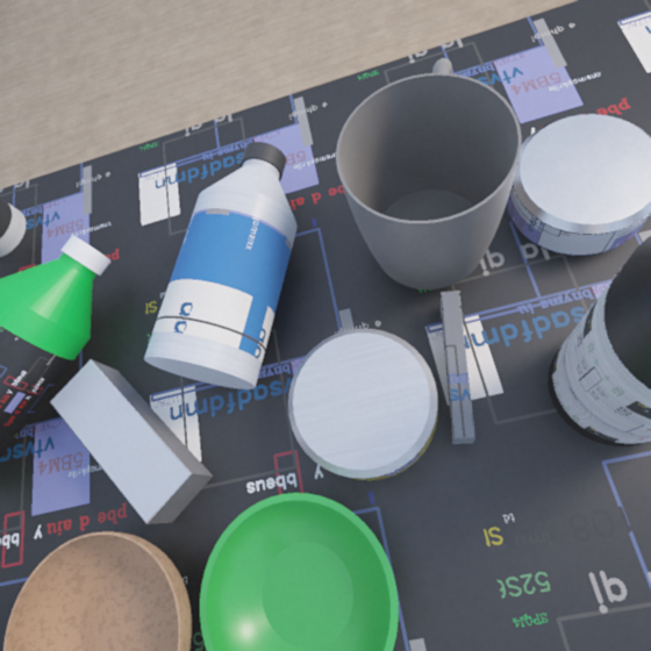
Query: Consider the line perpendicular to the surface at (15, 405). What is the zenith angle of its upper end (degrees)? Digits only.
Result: 84
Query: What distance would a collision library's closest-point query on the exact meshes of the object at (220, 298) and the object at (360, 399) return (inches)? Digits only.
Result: 0.9
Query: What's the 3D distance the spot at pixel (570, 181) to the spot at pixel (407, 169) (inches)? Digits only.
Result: 3.9
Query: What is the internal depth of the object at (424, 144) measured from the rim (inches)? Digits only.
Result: 3.7
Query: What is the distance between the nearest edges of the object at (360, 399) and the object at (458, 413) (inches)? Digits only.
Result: 0.3
